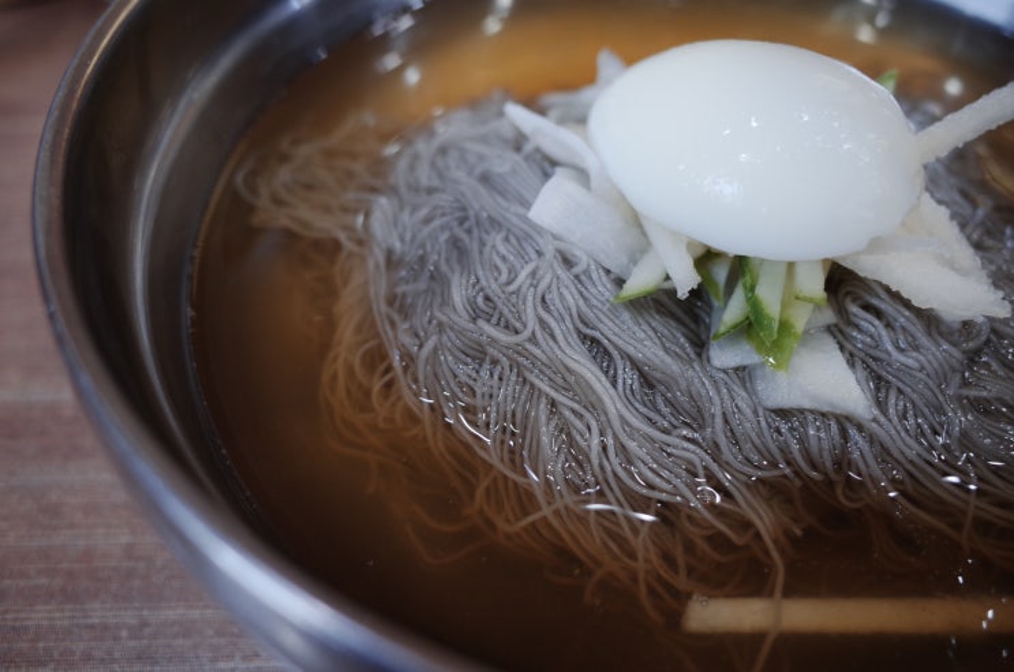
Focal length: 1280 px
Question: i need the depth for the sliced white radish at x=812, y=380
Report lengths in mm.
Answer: about 218 millimeters

